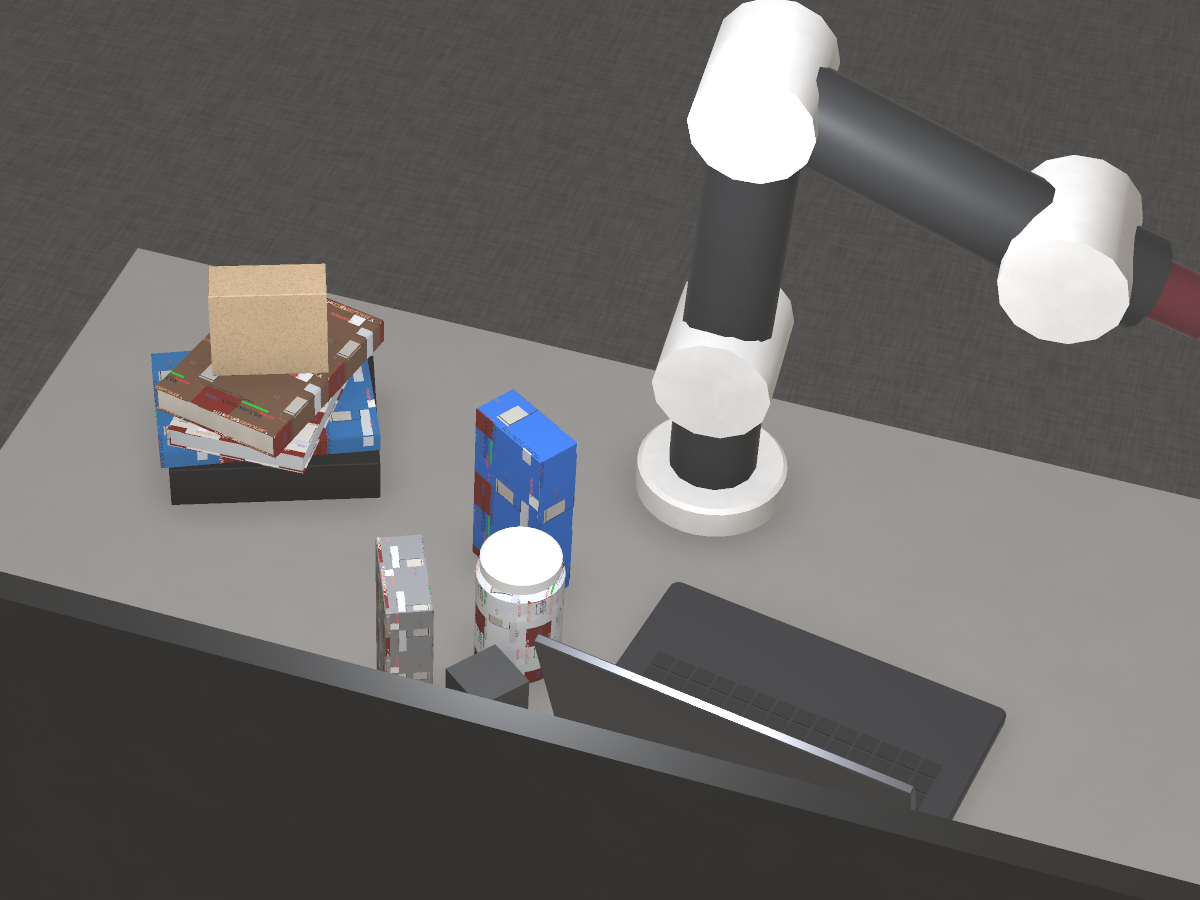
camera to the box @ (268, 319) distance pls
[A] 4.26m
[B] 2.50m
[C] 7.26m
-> B
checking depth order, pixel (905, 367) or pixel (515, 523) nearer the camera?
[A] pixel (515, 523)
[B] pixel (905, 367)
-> A
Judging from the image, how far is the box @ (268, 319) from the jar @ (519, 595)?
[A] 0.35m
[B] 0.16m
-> A
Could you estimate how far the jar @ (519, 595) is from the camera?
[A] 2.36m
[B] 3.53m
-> A
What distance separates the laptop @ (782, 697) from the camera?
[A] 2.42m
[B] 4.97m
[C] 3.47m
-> A
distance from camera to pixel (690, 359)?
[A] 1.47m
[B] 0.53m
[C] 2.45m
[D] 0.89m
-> C
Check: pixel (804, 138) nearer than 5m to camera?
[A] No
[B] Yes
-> B
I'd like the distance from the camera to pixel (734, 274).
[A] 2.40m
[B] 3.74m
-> A
